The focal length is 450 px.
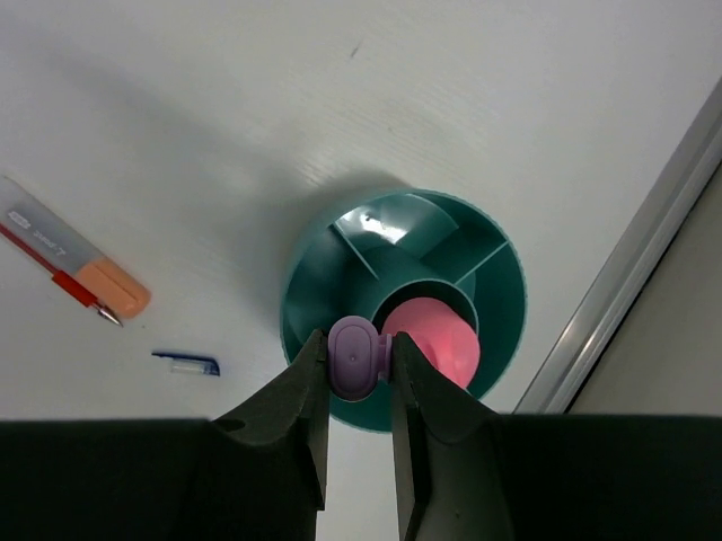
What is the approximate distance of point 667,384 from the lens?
40.0 centimetres

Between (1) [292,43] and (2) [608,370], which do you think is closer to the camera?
(1) [292,43]

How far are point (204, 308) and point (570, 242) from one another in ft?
0.99

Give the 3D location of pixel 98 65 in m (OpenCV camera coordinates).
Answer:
(-0.171, -0.133, 0.277)

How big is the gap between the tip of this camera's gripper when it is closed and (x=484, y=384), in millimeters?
161

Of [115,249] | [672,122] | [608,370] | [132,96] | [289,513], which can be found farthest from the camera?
[608,370]

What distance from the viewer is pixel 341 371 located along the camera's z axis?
5.29 inches

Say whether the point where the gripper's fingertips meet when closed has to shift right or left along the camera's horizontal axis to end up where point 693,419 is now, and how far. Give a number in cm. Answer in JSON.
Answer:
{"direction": "right", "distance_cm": 2.8}

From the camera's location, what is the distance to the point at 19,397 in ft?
1.03

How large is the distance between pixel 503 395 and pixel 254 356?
8.75 inches

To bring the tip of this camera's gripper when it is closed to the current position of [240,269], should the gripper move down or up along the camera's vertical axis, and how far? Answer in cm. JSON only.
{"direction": "up", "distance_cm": 2.6}

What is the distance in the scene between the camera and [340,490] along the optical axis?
1.277 feet

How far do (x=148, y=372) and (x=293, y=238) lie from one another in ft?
0.49

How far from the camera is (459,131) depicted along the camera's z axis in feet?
1.09

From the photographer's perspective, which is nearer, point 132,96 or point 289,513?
point 289,513

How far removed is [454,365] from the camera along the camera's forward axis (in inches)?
7.68

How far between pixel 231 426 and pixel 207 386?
0.29 meters

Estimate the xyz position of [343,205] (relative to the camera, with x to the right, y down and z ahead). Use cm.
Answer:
(-1.6, -4.4, 27.6)

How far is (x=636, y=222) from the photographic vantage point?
38.9cm

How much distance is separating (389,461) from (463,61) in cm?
33.3

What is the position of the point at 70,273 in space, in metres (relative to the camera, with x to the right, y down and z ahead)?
(-0.202, -0.002, 0.297)

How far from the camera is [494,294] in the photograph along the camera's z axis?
0.30 meters

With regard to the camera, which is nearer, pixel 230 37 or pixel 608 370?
pixel 230 37

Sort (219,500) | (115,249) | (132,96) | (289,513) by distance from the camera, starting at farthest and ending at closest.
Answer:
(115,249) → (132,96) → (289,513) → (219,500)

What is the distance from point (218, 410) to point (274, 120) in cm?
22.5

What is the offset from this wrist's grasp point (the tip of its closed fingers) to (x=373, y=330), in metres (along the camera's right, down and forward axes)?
(0.004, -0.005, -0.015)

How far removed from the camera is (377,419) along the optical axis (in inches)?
11.30
